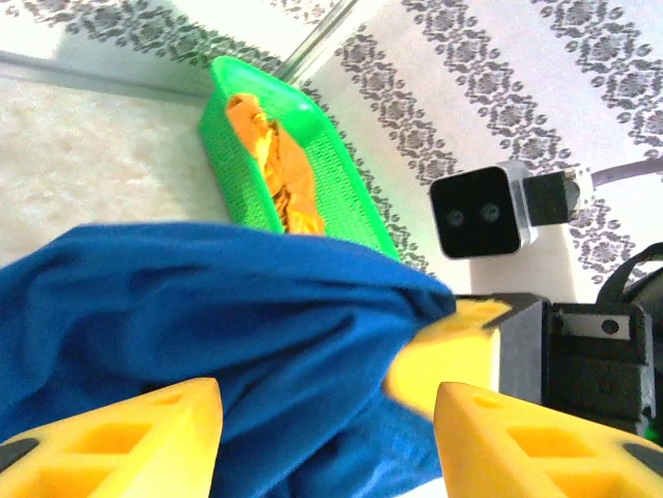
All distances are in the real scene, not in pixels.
Length of the straight line joining point <114, 288> and point <54, 155>? -> approx 37.4 cm
does point <563, 43> exceed 100 cm in distance from the camera
Write 1 for yes and 0 for no. -> 0
What is the depth value of point <54, 155>? -> Roughly 40.3 cm from the viewpoint.
If you measured from the camera, would point <459, 230> or point <602, 233> be closer? -> Should be point <459, 230>.
How far would I have to move to get from point <459, 230> to point <563, 43> in a straight line? -> My estimate is 51.5 cm.
